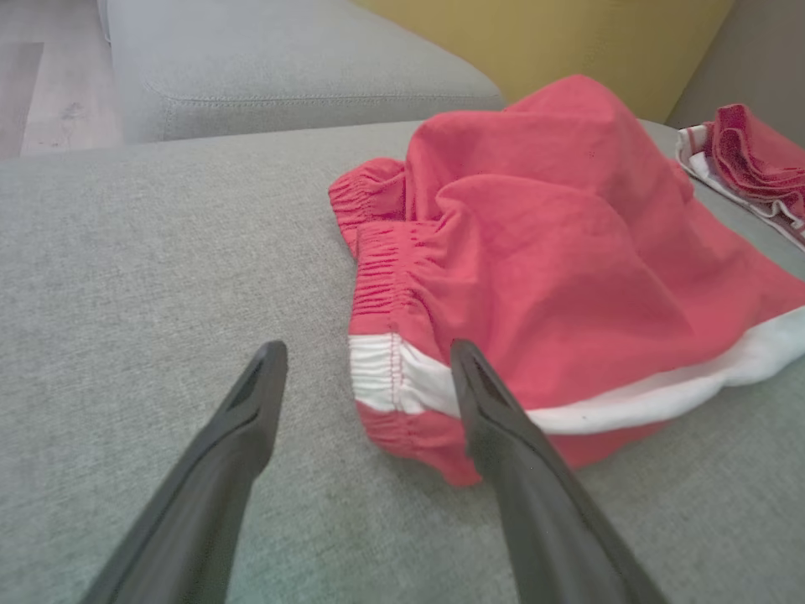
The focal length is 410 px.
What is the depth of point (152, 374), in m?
0.137
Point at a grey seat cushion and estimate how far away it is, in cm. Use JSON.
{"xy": [66, 286], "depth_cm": 16.1}
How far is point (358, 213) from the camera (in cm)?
18.5
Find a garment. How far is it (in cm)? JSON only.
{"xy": [539, 246], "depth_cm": 13.9}
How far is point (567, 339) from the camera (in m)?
0.137
